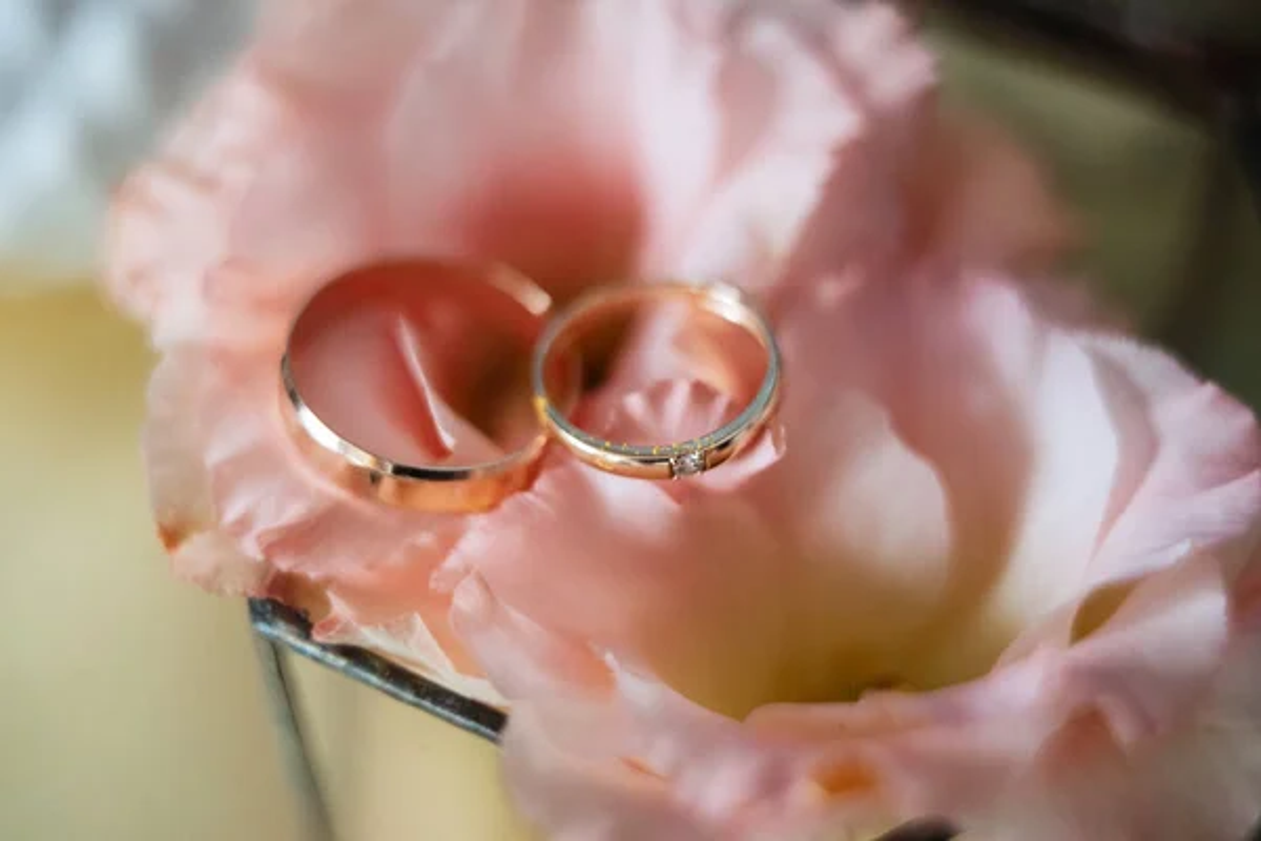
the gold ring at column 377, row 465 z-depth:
16.4 cm
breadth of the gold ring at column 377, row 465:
2.3 cm
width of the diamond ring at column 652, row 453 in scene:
2.0 cm
